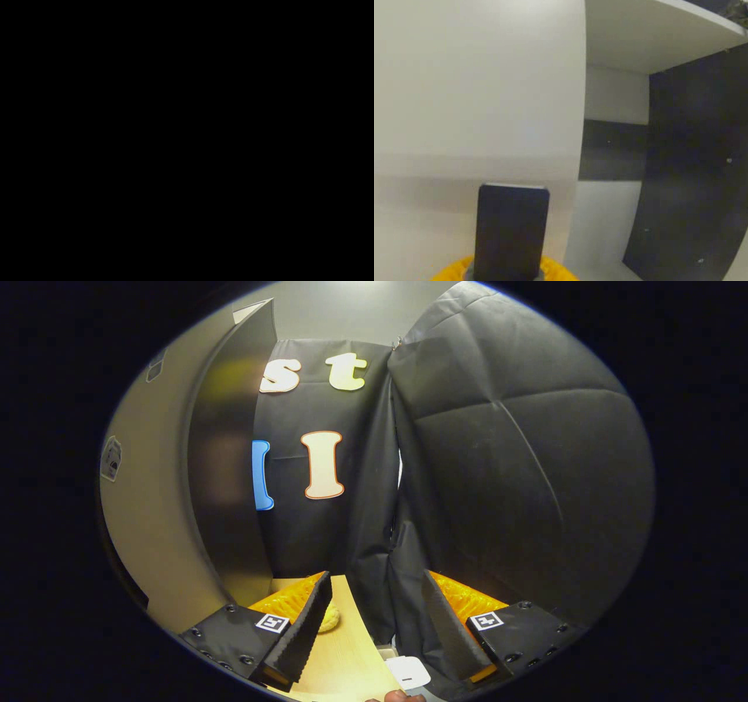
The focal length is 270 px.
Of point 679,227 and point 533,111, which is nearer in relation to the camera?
point 533,111

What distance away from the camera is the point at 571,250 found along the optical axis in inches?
20.79

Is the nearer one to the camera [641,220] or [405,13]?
[405,13]

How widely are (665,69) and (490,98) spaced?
44.1 centimetres

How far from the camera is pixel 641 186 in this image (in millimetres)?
561

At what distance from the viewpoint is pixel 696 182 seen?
39.8 cm

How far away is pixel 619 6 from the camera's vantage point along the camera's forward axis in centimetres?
26.0

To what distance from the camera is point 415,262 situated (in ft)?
0.477

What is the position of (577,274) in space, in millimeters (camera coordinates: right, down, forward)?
(50, 322, 504)

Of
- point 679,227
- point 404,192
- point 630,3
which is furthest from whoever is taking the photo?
point 679,227

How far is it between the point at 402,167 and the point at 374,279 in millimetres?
108

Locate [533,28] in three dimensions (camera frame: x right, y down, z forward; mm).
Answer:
(-15, -83, 161)

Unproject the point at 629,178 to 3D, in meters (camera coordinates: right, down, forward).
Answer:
(0.148, 0.090, 0.551)

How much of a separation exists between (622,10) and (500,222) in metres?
0.281

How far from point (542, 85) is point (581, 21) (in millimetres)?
62

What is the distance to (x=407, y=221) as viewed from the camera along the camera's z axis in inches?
5.63

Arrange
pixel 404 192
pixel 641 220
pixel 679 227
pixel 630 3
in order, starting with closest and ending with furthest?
pixel 404 192, pixel 630 3, pixel 679 227, pixel 641 220

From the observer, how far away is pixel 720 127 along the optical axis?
353 millimetres

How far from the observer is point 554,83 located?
0.549 ft

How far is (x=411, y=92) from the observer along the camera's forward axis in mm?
140

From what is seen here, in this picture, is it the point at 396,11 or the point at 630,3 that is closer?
the point at 396,11

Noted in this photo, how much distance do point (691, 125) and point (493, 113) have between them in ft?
1.240

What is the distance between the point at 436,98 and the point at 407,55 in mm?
38
